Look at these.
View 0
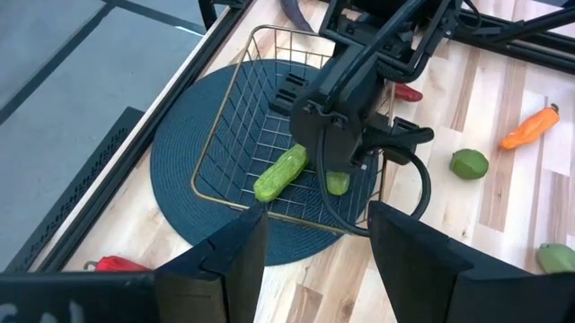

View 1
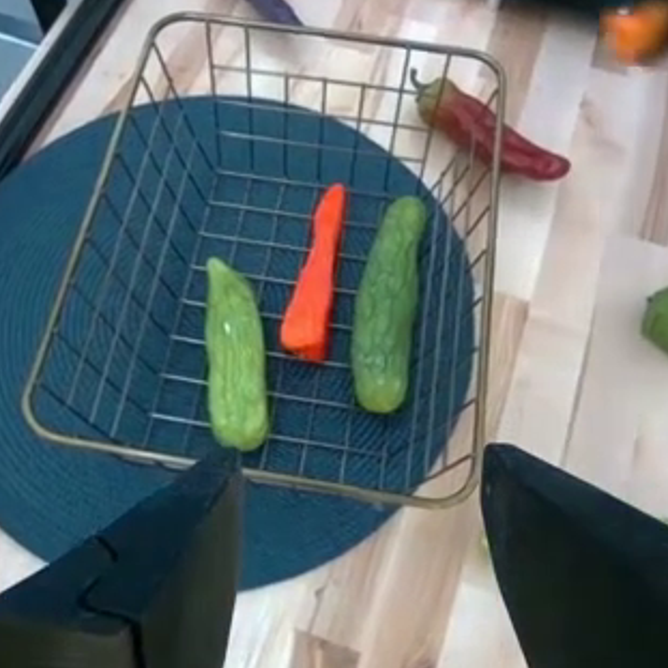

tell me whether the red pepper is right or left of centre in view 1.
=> right
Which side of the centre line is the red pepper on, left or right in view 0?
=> left
